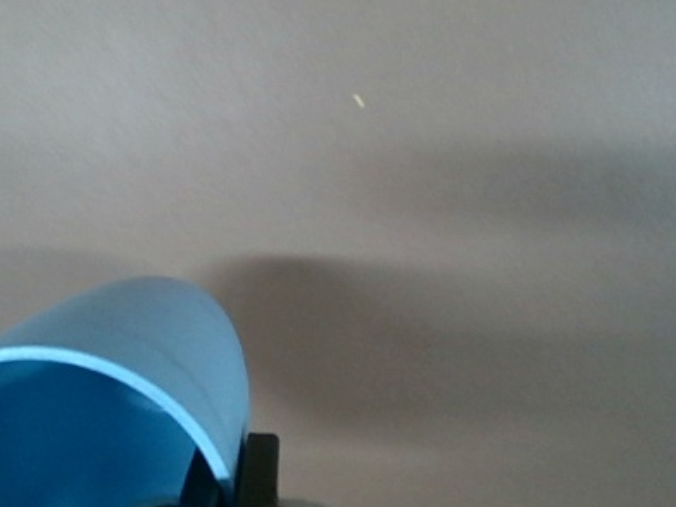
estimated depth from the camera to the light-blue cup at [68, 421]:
195 millimetres
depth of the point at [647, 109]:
272 millimetres
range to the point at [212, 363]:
164 millimetres
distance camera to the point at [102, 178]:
280 millimetres
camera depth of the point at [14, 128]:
276 millimetres
